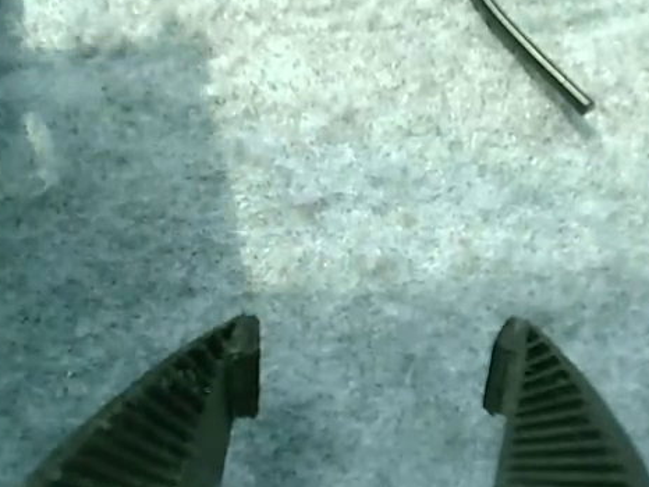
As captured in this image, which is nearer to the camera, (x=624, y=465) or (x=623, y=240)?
(x=624, y=465)

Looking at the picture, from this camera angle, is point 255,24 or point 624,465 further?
point 255,24

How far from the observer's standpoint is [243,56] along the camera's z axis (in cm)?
14.5

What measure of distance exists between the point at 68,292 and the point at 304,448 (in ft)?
0.203

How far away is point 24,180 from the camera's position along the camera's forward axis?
0.142 meters

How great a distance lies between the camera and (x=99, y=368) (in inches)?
5.41

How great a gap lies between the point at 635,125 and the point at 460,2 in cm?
4.9

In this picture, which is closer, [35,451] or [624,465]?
[624,465]

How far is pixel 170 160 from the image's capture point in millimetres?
142

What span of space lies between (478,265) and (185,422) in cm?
7.3

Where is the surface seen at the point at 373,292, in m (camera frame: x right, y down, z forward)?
(0.011, 0.011, 0.139)

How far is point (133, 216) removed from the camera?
0.462 feet

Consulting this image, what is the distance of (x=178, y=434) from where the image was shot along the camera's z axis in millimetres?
94

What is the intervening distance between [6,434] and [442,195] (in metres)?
0.108

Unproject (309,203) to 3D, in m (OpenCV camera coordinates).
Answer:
(-0.003, -0.009, 0.141)

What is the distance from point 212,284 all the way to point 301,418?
35 millimetres

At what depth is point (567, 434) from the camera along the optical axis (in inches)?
3.70

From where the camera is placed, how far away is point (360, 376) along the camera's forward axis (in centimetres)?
13.7

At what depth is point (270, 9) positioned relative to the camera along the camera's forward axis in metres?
0.146

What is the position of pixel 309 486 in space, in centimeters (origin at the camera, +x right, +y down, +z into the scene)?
(-0.3, 5.1, 13.5)
